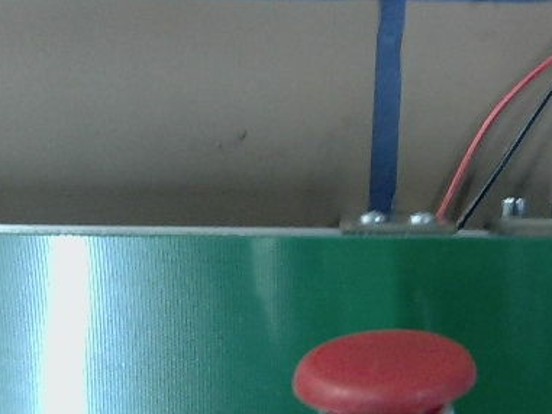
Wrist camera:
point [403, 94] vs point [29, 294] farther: point [403, 94]
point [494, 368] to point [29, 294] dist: 138 mm
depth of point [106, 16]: 268 mm
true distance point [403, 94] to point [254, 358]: 117 mm
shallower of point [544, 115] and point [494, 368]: point [494, 368]
